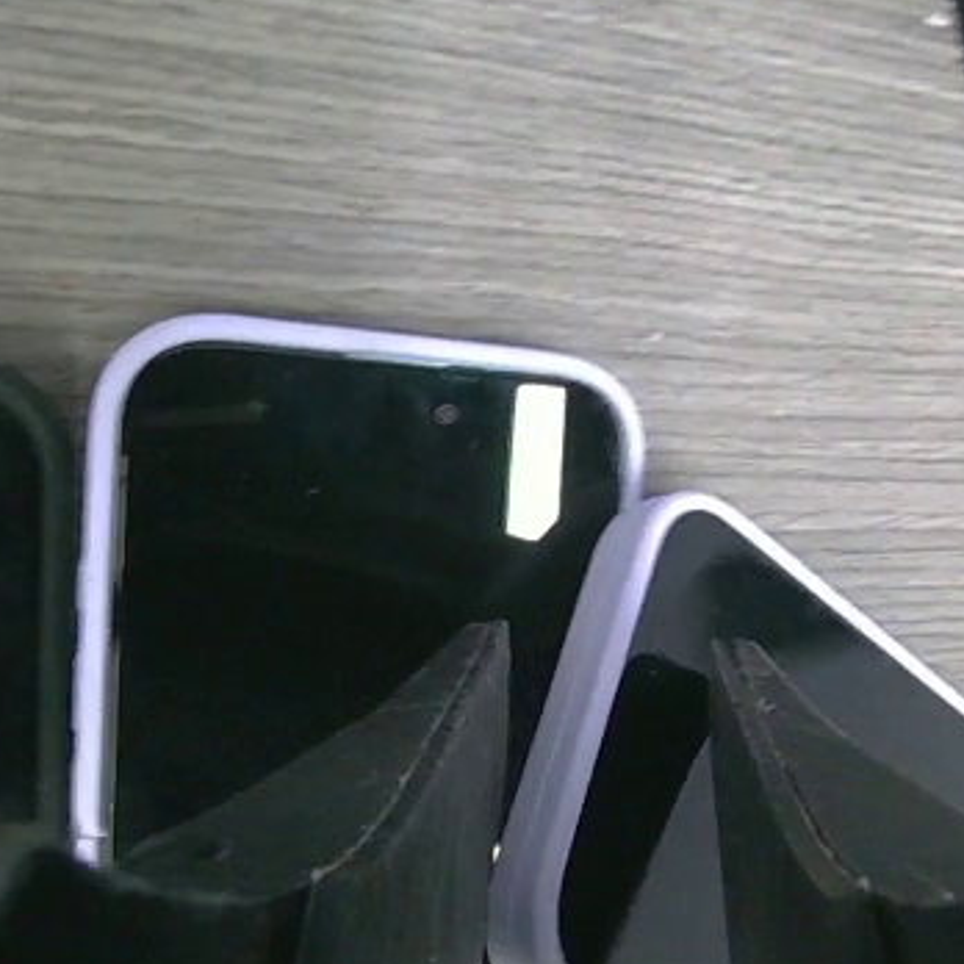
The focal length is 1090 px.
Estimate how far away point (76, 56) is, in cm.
13.3
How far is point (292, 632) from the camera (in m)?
0.146
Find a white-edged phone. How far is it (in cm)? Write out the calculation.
Pixel: (317, 497)
Opposite edges: (82, 585), (572, 605)
Size in pixels = √((572 − 82)² + (605 − 585)²) = 490 px
Physical size ≈ 6.5 cm
Distance = focal length × physical size / size in pixels = 1090 × 6.5 / 490 = 14.5 cm
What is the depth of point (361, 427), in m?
0.145
